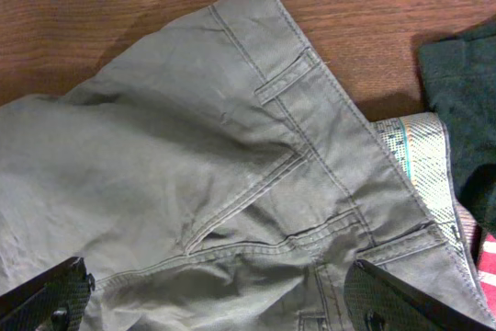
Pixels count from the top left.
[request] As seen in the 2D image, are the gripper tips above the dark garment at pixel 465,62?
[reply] nope
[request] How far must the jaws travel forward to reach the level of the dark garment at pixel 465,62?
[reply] approx. 12.3 cm
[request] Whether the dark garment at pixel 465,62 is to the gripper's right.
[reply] yep
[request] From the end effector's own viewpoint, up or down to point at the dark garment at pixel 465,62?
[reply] up
